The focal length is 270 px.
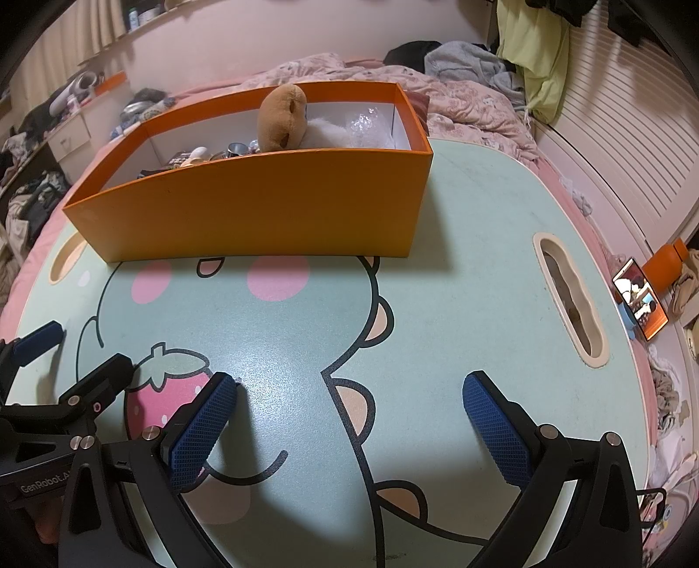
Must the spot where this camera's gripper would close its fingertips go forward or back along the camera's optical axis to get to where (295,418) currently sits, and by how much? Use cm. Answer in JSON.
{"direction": "back", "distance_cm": 2.7}

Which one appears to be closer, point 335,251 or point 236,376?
point 236,376

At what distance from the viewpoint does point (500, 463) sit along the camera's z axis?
2.63 inches

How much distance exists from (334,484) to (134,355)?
0.12m

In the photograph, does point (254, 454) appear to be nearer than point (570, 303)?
Yes

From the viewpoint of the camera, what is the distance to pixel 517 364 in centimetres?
11.2

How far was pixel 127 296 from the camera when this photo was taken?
13.4cm

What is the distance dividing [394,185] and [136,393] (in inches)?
6.40

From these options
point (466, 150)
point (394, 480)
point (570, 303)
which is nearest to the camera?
point (394, 480)

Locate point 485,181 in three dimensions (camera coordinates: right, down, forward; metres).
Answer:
(0.118, -0.100, 0.196)

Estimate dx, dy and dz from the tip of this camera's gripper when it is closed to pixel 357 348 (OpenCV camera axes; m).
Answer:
(0.003, -0.013, -0.010)

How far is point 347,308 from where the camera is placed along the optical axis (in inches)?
5.13

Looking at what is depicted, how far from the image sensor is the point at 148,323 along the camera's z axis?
12.5cm

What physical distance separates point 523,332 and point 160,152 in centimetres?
32.4

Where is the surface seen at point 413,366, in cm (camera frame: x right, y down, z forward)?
(2.9, 3.1, 11.4)

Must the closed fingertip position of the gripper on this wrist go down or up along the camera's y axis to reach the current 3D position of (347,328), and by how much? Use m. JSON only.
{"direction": "up", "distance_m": 0.022}

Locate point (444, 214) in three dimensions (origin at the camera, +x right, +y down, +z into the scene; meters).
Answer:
(0.065, -0.055, 0.168)

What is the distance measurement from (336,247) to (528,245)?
133 millimetres

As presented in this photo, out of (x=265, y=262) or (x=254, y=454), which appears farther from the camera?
(x=265, y=262)

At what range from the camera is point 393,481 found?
0.09 meters

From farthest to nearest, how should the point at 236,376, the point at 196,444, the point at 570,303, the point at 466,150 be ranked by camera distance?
the point at 466,150
the point at 570,303
the point at 236,376
the point at 196,444

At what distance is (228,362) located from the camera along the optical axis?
115mm

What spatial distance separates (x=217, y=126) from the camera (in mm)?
177

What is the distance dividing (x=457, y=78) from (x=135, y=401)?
1.17 meters

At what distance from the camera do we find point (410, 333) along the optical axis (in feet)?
0.40

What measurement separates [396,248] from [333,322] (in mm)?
51

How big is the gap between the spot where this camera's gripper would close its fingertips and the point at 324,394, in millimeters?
24
